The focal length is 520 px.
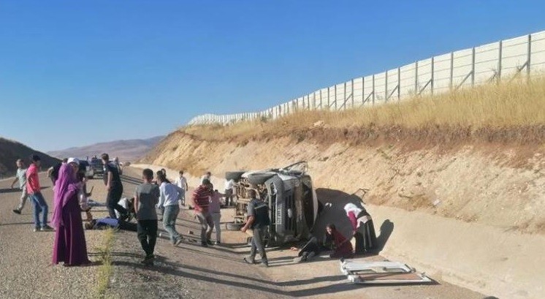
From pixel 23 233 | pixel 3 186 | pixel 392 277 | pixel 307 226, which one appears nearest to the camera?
pixel 392 277

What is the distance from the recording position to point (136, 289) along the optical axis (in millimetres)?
8281

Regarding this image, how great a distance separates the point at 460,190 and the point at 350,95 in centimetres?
1926

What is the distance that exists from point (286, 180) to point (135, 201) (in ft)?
19.3

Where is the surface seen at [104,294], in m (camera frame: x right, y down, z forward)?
(-2.45, 2.12, 7.62)

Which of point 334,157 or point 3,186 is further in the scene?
point 3,186

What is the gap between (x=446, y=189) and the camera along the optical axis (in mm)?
13234

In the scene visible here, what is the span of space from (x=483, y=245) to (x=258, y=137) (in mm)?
25489

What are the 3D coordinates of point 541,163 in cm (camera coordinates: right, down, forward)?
(590, 30, 1146)

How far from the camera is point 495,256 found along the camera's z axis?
32.7 ft

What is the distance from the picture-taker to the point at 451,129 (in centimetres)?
1541

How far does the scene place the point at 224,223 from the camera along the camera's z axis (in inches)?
772

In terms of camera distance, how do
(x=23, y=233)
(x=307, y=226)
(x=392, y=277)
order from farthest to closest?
(x=307, y=226) → (x=23, y=233) → (x=392, y=277)

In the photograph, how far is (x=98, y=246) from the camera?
36.8ft

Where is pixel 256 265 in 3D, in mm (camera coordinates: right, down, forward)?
(-405, 2861, 12875)

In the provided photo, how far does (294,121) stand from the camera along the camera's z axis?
102ft

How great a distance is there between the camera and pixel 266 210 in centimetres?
1284

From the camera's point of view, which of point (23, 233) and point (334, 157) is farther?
point (334, 157)

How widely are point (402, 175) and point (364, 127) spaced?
5.15 meters

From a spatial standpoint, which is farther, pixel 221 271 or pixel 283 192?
pixel 283 192

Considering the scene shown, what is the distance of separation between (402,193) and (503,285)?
5.65 m

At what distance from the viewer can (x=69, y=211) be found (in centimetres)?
912

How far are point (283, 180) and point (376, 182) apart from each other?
3.23 metres
